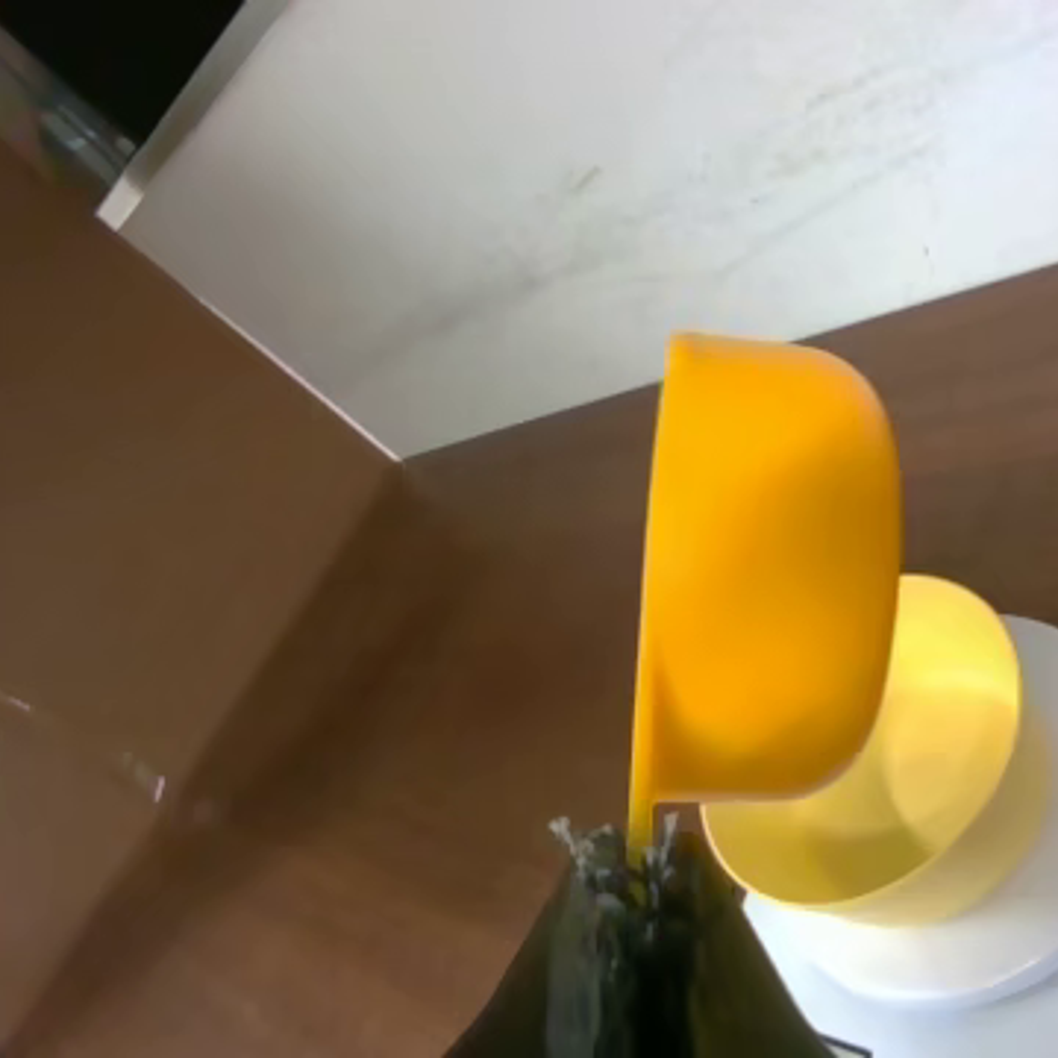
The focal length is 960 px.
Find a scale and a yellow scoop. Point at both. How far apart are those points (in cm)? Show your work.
Scale: pixel (1038, 974), depth ≈ 27.5 cm
Yellow scoop: pixel (771, 530), depth ≈ 9.8 cm
Offset across the image ≈ 16.3 cm
Depth offset = 27.5 - 9.8 = 17.7 cm
Total distance = √(offset across the image² + depth offset²) = √(16.3² + 17.7²) = 24.1 cm
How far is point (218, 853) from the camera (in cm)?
74.7
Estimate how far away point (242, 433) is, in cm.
97.9
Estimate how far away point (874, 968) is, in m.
0.30
